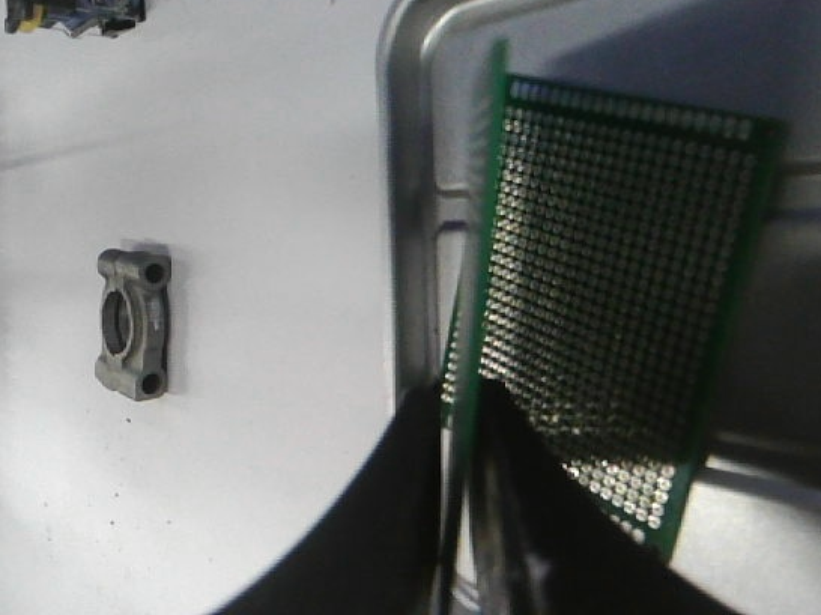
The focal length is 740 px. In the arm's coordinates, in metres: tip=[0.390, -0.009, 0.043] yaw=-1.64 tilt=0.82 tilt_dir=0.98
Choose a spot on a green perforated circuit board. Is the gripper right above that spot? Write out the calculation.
Green perforated circuit board: at (626, 284)
Going straight down, the gripper lands at: (592, 400)
Gap right in the image ≈ 0.008 m
Gap up in the image ≈ 0.023 m
Image right, in the arm's axes = (cos(yaw), sin(yaw)) = (cos(-1.64), sin(-1.64)) = (-0.069, -0.998)
Image up, in the arm's axes = (-sin(yaw), cos(yaw)) = (0.998, -0.069)
Move = gap right × image right + gap up × image up = 0.008 × (-0.069, -0.998) + 0.023 × (0.998, -0.069) = (0.022, -0.010) m
Goal = tip + move = (0.390, -0.009) + (0.022, -0.010) = (0.412, -0.019) m
Distance to move = √(0.022² + (-0.010)²) = 0.024 m
Lined up (within 0.02 m)? 0.024 ≥ 0.02, so no
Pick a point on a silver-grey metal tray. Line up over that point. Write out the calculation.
Silver-grey metal tray: at (417, 119)
Going straight down, the gripper lands at: (592, 400)
Gap right in the image ≈ -0.045 m
Gap up in the image ≈ 0.060 m
Image right, in the arm's axes = (cos(yaw), sin(yaw)) = (cos(-1.64), sin(-1.64)) = (-0.069, -0.998)
Image up, in the arm's axes = (-sin(yaw), cos(yaw)) = (0.998, -0.069)
Move = gap right × image right + gap up × image up = -0.045 × (-0.069, -0.998) + 0.060 × (0.998, -0.069) = (0.063, 0.041) m
Goal = tip + move = (0.390, -0.009) + (0.063, 0.041) = (0.453, 0.032) m
Distance to move = √(0.063² + 0.041²) = 0.075 m
Already lined up (within 0.02 m)? 0.075 ≥ 0.02, so no
